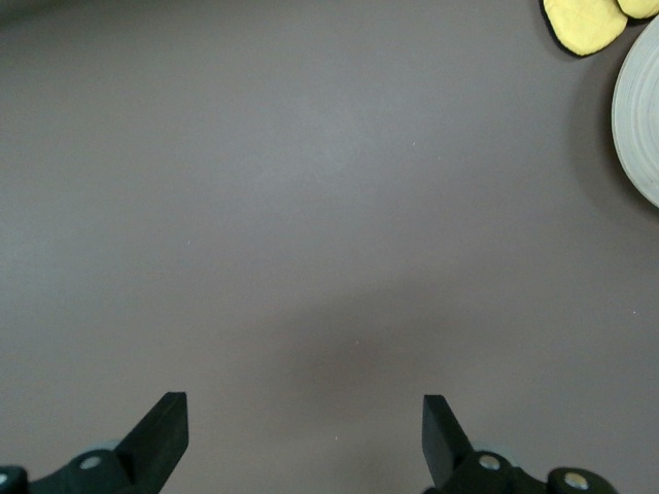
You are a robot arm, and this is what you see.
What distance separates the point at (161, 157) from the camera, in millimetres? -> Looks like 554 millimetres.
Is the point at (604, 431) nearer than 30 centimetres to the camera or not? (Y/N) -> N.
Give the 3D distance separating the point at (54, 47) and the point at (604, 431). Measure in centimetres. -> Around 94.5 centimetres.
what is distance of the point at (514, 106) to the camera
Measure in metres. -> About 0.525 metres.
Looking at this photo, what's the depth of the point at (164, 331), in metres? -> Roughly 0.581 metres from the viewpoint.
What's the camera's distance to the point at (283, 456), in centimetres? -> About 59.5 centimetres.
